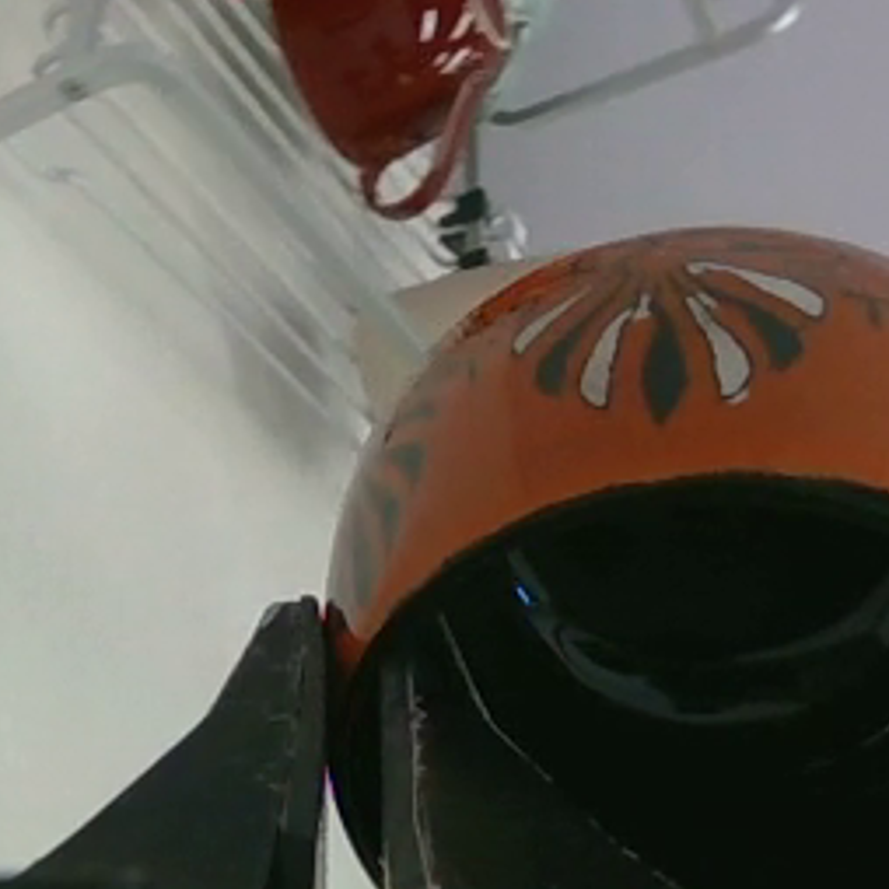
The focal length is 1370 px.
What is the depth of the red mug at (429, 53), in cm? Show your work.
Actual size ≈ 9.6 cm
Opposite edges: (314, 111), (505, 16)
Size in pixels = √((505 − 314)² + (111 − 16)²) = 213 px
Depth = focal length × actual size / size in pixels = 1370 × 9.6 / 213 = 61.7 cm
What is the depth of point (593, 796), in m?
0.162
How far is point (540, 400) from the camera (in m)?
0.120
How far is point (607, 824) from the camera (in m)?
0.161
